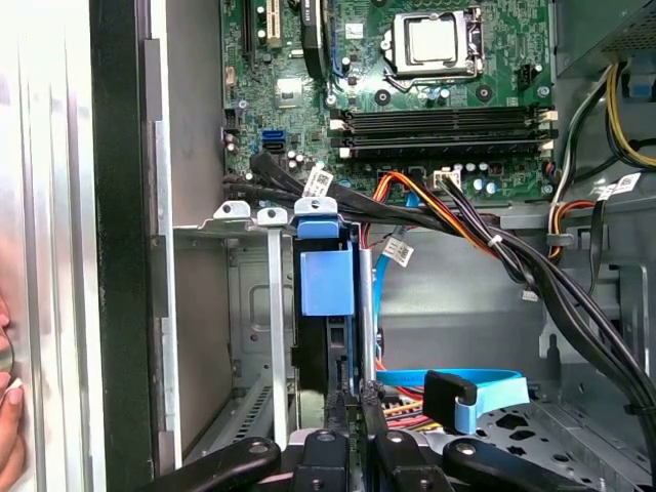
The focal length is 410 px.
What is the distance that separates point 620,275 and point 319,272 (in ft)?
0.827

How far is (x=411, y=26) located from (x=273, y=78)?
110 mm

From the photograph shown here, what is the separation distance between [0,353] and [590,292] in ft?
1.403

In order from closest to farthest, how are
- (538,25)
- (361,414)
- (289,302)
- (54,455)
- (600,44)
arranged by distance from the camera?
(361,414) → (289,302) → (600,44) → (538,25) → (54,455)

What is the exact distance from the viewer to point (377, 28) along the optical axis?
0.302 metres

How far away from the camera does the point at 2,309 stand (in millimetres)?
324

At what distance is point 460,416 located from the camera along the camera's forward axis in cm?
11.3

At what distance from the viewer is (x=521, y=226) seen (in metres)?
0.304

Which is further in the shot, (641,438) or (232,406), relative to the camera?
(232,406)

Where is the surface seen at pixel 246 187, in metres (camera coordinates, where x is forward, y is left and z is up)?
(0.261, 0.053, 0.041)

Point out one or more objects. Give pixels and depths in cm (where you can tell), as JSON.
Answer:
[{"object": "blue flat data cable", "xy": [482, 388]}, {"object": "silver drive cage", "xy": [278, 338], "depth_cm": 16.8}]

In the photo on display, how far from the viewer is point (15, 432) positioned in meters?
0.326

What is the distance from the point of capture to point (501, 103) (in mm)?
298

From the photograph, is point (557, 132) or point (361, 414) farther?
point (557, 132)

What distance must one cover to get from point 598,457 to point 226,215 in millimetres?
221

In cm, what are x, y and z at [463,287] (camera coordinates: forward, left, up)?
(31.8, -10.7, -2.9)

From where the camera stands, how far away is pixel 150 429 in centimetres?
15.1

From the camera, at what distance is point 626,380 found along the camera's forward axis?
187mm
